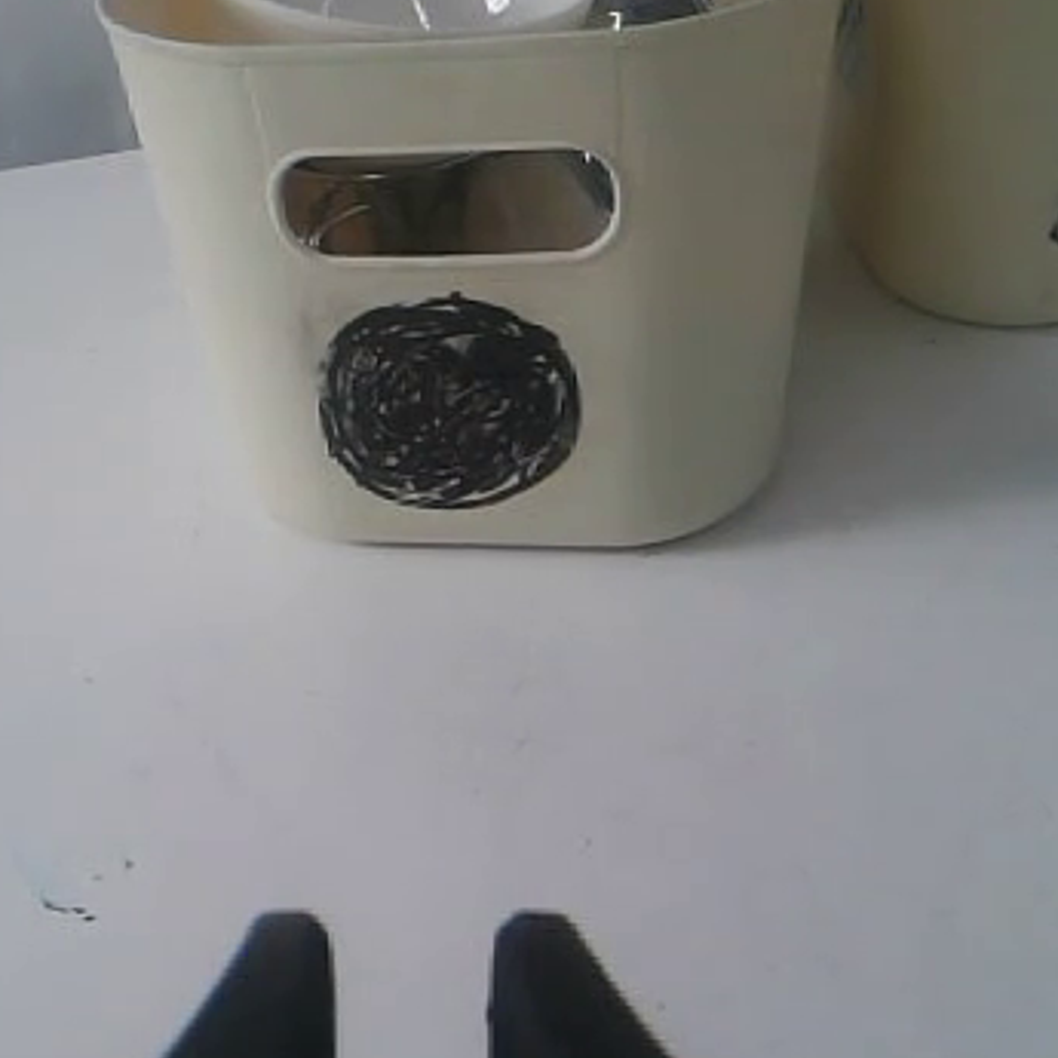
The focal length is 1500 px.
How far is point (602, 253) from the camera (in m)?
0.36
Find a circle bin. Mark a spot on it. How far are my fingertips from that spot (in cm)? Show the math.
Where the fingertips would meet: at (411, 1021), depth ~ 12.0 cm
Circle bin: at (522, 381), depth ~ 38.9 cm
Forward = object depth - fingertip depth = 38.9 - 12.0 = 26.9 cm
Right of the fingertips ~ 3.3 cm
Down from the fingertips ~ -9.3 cm
Distance = sqrt(forward**2 + right**2 + down**2) = sqrt(26.9**2 + 3.3**2 + (-9.3)**2) = 28.7 cm
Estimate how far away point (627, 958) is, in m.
0.32
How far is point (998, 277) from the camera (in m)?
0.49
